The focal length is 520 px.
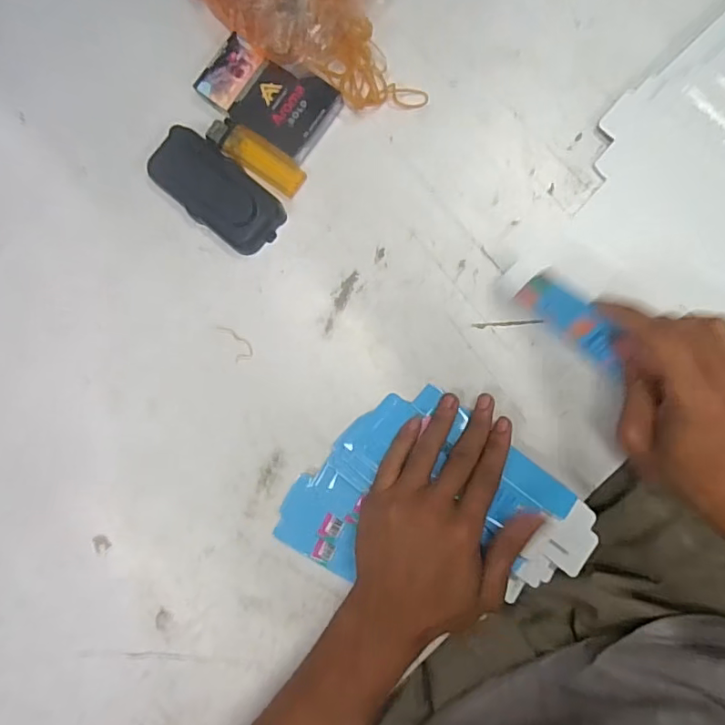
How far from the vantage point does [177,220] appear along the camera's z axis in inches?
15.86

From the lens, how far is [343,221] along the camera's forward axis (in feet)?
1.318

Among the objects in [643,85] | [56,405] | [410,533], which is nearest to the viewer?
[410,533]

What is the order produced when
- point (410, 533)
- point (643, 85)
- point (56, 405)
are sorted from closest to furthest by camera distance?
1. point (410, 533)
2. point (643, 85)
3. point (56, 405)

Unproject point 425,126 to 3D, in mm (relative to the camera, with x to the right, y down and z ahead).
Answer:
(49, -181, 394)

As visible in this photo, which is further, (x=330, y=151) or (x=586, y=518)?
(x=330, y=151)

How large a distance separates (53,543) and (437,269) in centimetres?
36.9

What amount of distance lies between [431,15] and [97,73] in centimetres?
26.9

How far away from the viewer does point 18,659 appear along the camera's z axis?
0.420 m

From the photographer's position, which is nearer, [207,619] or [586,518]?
[586,518]

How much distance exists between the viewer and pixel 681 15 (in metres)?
0.371

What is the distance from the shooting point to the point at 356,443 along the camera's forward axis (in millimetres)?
381

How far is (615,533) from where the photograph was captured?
1.403ft

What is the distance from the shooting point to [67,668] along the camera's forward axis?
0.416m

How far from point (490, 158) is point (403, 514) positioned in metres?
0.267

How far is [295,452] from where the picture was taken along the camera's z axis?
402mm

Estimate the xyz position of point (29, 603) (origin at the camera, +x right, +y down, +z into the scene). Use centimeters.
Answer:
(-26.1, 18.9, 41.9)

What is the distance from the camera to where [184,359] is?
0.404 metres

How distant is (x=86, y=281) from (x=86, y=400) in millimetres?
92

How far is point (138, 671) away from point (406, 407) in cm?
29.0

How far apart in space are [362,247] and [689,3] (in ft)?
0.968

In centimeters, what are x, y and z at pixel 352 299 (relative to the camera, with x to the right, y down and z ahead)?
(-0.7, -4.9, 39.9)
